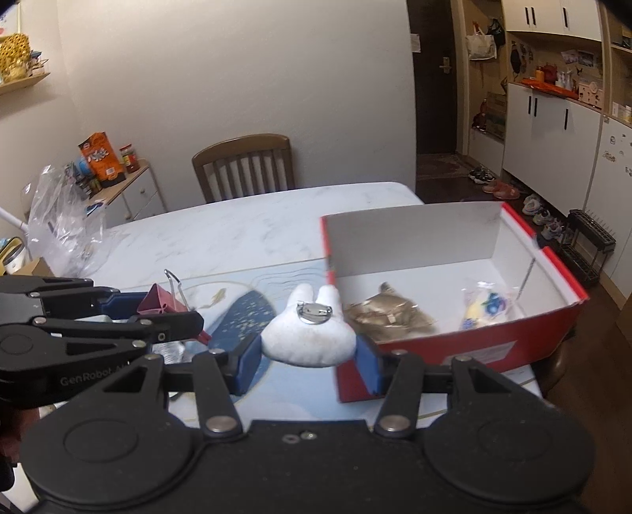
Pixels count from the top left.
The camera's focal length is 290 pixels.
the spot at pixel <197, 157> vs the spot at pixel <146, 454> farther: The spot at pixel <197, 157>.
measured depth of the spot at pixel <503, 115>: 1.849 metres.
front-most of the spot at pixel <335, 171>, the spot at pixel <121, 325>: The spot at pixel <121, 325>.
depth to the spot at pixel <411, 267>: 0.434 metres.
range to the spot at pixel <384, 325>: 0.310 metres.
